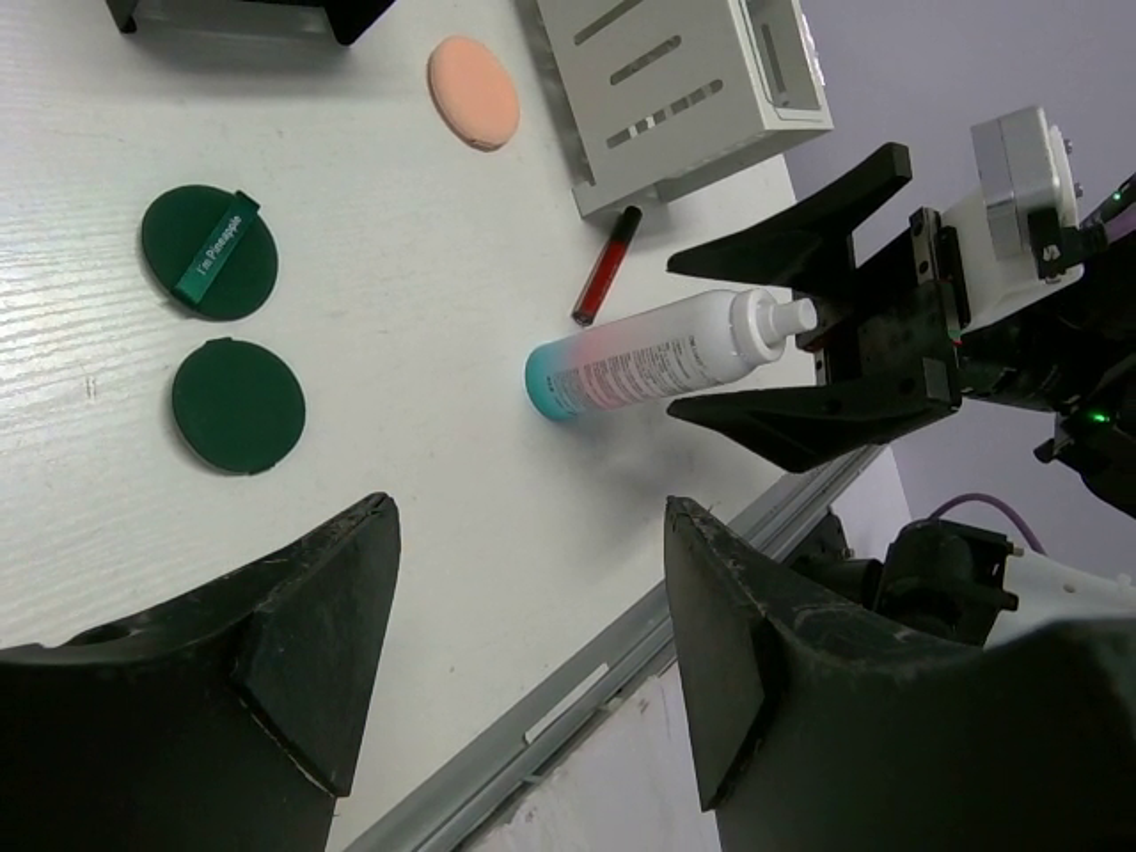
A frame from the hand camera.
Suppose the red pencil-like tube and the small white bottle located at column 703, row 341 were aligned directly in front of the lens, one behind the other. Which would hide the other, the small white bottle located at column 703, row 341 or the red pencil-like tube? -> the small white bottle
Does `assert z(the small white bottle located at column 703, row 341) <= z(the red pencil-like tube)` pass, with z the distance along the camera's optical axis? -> yes
